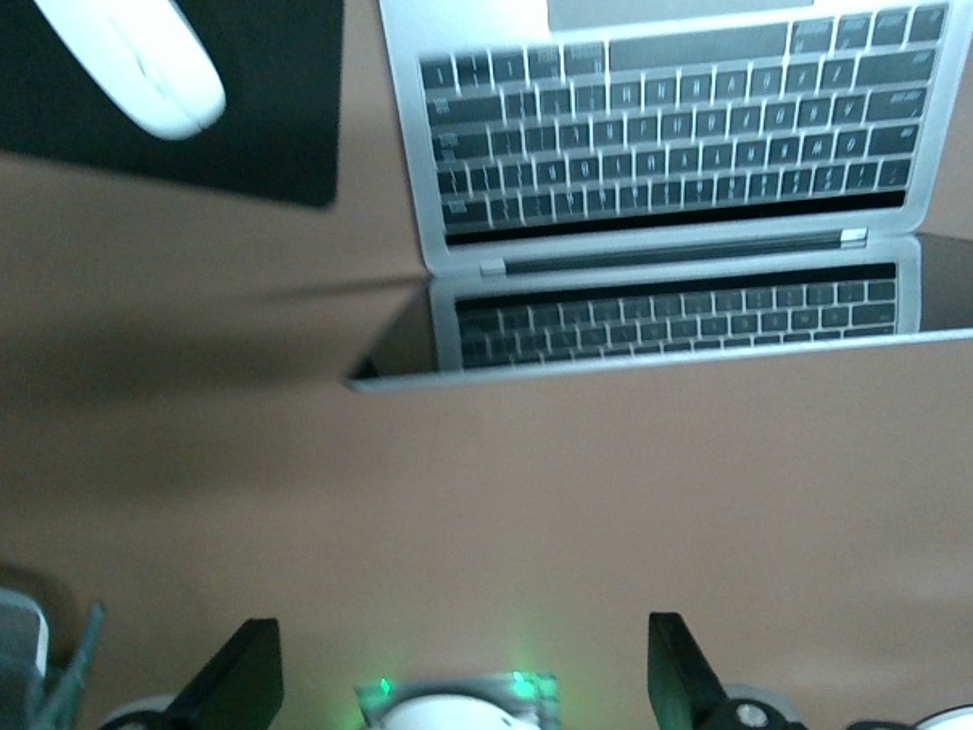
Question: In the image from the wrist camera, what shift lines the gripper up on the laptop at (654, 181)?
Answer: 9.5 cm to the right; 16.7 cm up

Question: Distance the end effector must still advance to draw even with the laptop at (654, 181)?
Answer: 21.0 cm

